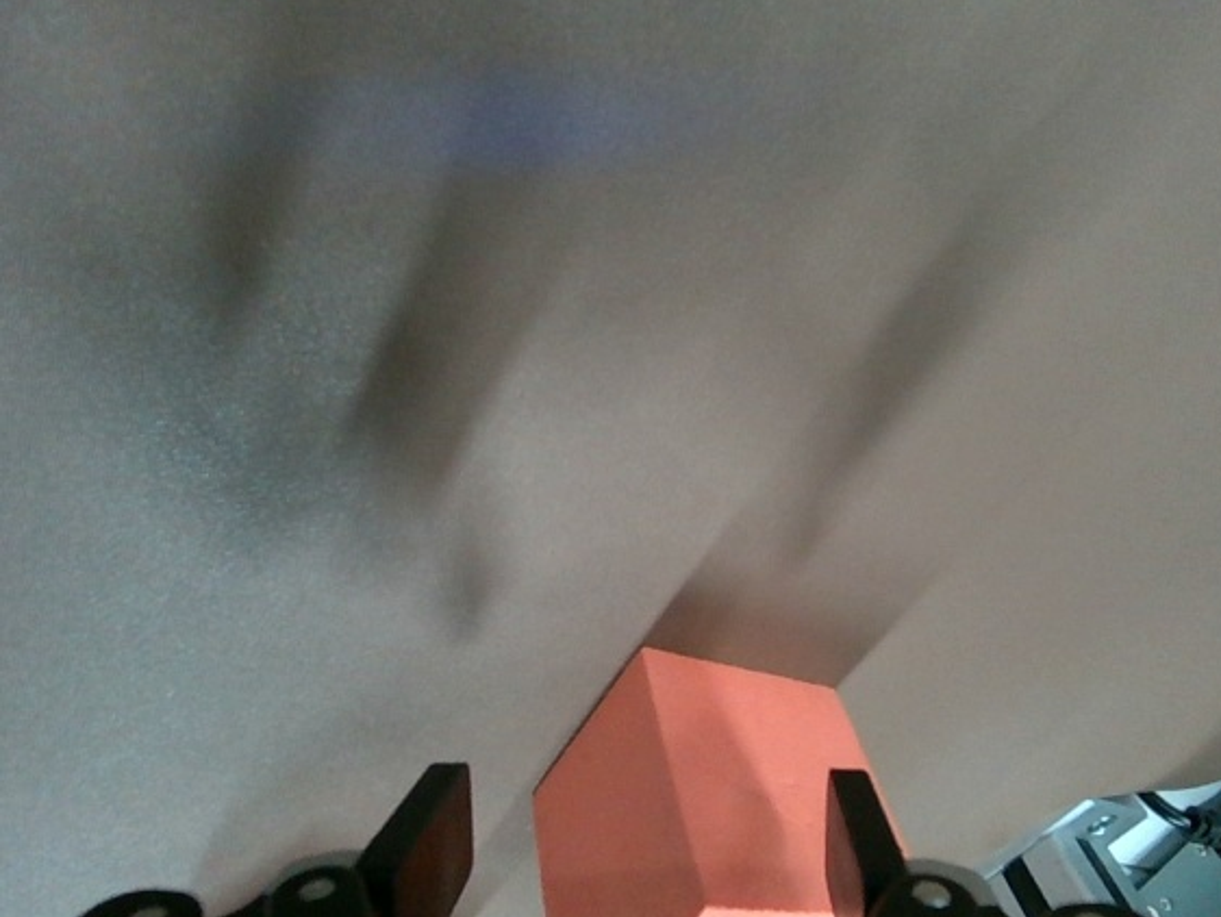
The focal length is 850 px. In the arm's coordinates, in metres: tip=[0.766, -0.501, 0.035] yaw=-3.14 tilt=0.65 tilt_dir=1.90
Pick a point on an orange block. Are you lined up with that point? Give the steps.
Orange block: pixel (683, 800)
Going straight down, the gripper lands at: (649, 829)
Offset right in the picture: about 0.008 m
Offset up in the picture: about 0.005 m
Picture right, in the arm's axes = (cos(yaw), sin(yaw)) = (cos(-3.14), sin(-3.14)) = (-1.000, -0.002)
Picture up, in the arm's axes = (-sin(yaw), cos(yaw)) = (0.002, -1.000)
Move = offset right * picture right + offset up * picture up = 0.008 * (-1.000, -0.002) + 0.005 * (0.002, -1.000) = (-0.008, -0.005) m
Target = tip + move = (0.766, -0.501) + (-0.008, -0.005) = (0.758, -0.506) m
Distance to move = sqrt((-0.008)^2 + (-0.005)^2) = 0.009 m
Lined up (within 0.02 m)? 0.009 < 0.02, so yes
